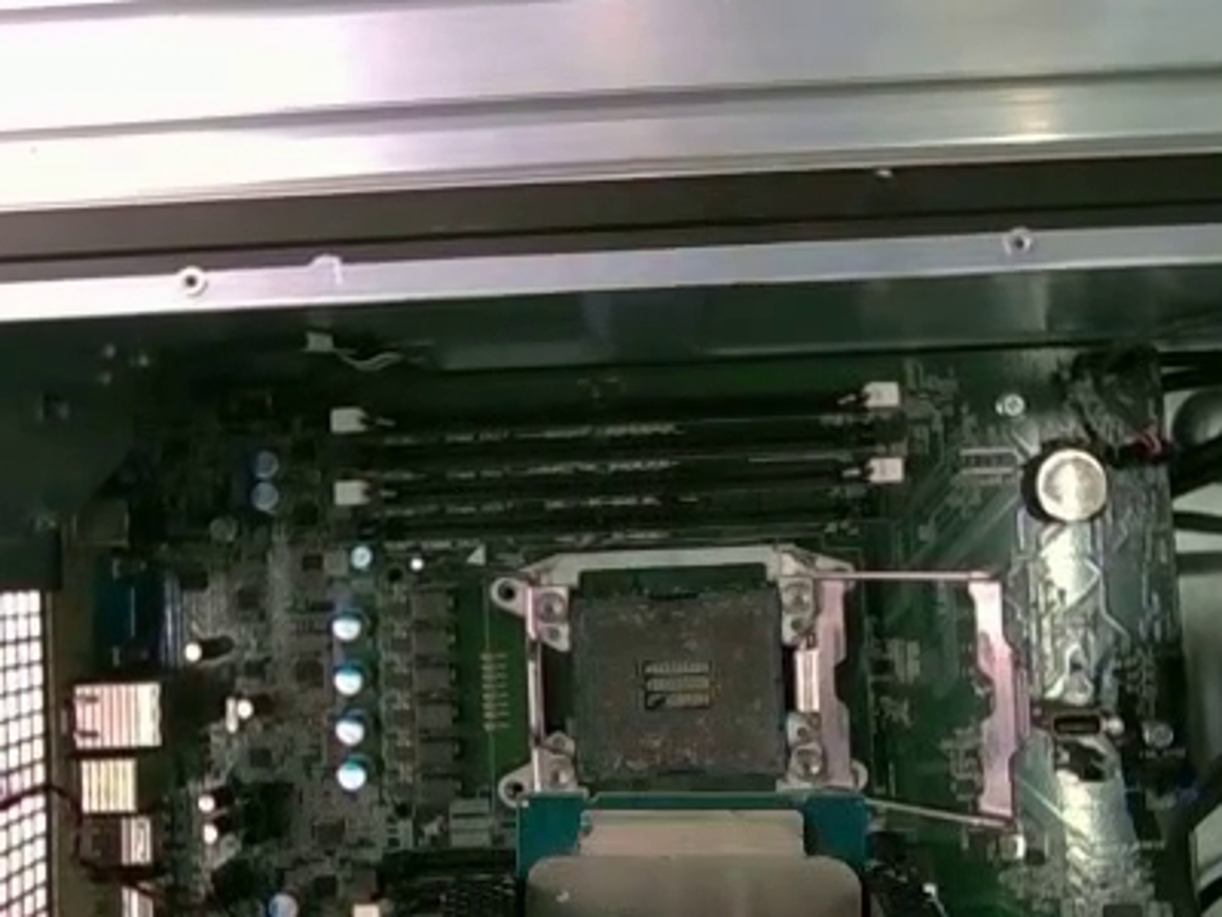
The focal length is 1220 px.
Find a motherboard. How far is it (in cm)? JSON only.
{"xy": [343, 652], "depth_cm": 34.3}
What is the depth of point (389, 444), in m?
0.345
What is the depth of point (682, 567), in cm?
34.3
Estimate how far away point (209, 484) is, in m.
0.349
